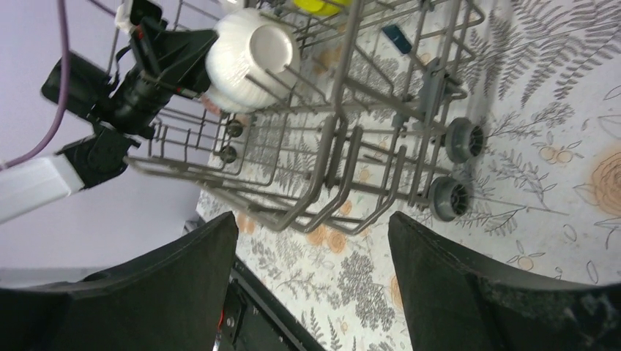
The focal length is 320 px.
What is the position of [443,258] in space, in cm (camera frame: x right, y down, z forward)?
(3.6, 2.2, 8.8)

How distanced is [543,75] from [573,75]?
0.060 ft

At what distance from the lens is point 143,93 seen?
1.266 feet

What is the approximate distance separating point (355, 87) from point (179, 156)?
2.285 feet

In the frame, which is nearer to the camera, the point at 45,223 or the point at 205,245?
the point at 205,245

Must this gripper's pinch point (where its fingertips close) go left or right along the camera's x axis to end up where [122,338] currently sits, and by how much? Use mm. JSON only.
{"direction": "left", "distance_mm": 37}

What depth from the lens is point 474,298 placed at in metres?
0.07

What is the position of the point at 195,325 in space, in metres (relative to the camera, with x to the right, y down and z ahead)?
(-0.037, 0.046, 0.099)

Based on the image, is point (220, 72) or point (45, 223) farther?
point (45, 223)

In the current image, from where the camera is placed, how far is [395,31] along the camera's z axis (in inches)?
7.33

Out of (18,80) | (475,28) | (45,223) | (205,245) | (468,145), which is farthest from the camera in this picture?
(45,223)

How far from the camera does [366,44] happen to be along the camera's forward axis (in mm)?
385

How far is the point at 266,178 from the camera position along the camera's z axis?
1.710 feet

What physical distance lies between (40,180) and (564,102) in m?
0.53

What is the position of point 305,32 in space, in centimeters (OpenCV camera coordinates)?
(-1.2, -23.3, 50.0)

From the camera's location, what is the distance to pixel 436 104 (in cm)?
20.0

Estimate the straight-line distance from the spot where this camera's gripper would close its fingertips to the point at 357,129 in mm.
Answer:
52

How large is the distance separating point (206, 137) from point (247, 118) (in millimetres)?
199

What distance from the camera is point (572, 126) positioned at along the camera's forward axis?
0.679ft

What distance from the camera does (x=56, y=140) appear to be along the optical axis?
638 millimetres

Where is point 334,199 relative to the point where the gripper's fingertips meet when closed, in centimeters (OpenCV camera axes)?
(1.2, -0.7, 2.2)

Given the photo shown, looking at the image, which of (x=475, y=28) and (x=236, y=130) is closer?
(x=475, y=28)

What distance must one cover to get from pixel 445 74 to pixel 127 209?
764 mm

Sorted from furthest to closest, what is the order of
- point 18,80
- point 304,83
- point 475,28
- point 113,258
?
point 113,258 > point 18,80 > point 304,83 > point 475,28

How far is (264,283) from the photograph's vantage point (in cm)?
46.8

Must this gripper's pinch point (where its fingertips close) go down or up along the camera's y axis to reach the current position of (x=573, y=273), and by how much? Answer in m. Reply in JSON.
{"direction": "down", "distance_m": 0.040}

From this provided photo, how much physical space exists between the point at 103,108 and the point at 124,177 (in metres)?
0.38
